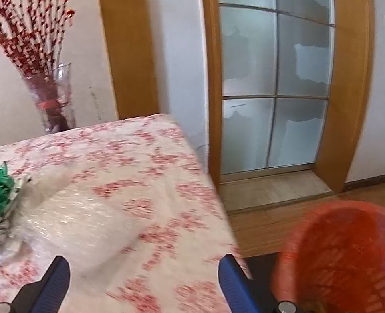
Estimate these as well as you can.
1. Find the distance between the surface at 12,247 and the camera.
Its depth is about 20.1cm.
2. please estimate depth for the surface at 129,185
That's 31.9cm.
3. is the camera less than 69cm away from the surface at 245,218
Nope.
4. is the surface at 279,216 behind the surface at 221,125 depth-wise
Yep.
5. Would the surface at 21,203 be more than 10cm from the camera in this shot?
Yep.
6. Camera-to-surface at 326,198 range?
149.5cm.
